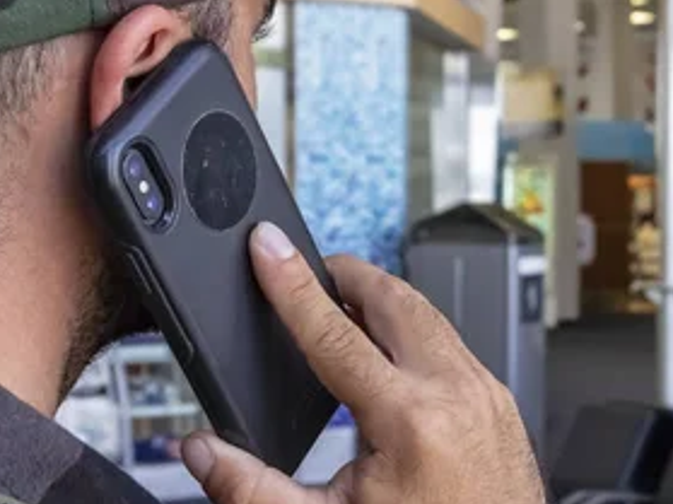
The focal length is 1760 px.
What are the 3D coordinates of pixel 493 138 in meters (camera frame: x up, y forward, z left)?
(0.89, 13.71, -1.22)

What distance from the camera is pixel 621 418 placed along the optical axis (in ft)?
19.4

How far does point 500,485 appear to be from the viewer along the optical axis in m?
0.82

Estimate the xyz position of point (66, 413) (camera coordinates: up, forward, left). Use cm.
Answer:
(-76, 843, 127)

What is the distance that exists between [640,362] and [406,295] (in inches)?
631

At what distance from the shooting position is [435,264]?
8676 millimetres

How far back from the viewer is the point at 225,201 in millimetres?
837

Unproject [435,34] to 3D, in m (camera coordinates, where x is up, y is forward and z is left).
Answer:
(1.32, 10.68, -0.60)

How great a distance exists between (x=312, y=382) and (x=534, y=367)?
315 inches

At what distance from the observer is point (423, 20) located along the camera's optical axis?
9.44 meters

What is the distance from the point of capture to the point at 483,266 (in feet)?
28.0

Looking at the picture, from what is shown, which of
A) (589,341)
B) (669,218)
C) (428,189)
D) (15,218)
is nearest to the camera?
(15,218)

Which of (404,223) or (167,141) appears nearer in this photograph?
(167,141)

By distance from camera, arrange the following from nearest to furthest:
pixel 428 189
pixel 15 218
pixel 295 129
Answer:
pixel 15 218
pixel 295 129
pixel 428 189

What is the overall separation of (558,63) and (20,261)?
19345mm

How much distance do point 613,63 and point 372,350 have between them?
28.7 metres

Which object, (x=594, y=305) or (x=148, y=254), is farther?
(x=594, y=305)

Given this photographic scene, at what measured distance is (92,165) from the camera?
0.74 meters

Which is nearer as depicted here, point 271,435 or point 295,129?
point 271,435

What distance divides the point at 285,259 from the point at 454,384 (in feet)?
0.33

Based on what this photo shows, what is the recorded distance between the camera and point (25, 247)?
75 centimetres

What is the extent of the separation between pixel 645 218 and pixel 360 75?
1961cm

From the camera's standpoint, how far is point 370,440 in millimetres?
815
